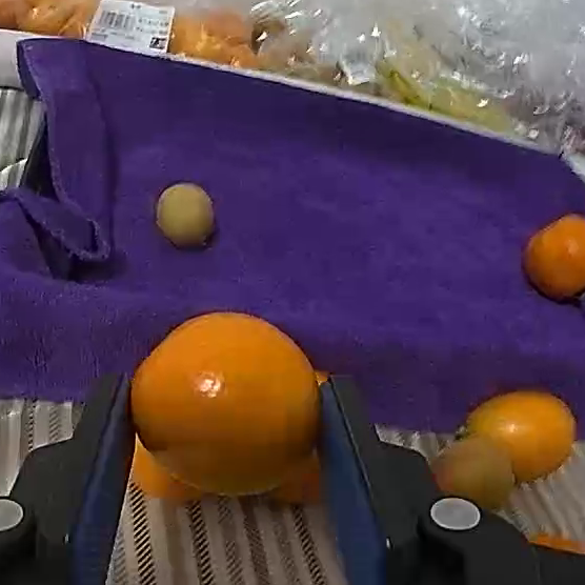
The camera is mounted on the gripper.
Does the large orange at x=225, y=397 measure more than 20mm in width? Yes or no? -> yes
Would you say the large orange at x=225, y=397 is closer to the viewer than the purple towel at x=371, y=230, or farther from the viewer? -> closer
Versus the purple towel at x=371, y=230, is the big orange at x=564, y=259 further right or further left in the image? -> right
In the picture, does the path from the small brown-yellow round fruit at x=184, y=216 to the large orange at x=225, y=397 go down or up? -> down
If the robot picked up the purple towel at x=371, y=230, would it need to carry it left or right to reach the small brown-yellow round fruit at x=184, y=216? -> left
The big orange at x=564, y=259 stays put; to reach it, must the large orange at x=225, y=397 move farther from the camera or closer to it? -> farther
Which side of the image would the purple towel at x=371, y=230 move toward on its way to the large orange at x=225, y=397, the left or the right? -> left
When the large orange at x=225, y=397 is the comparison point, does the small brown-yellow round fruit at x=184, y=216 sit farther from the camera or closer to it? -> farther
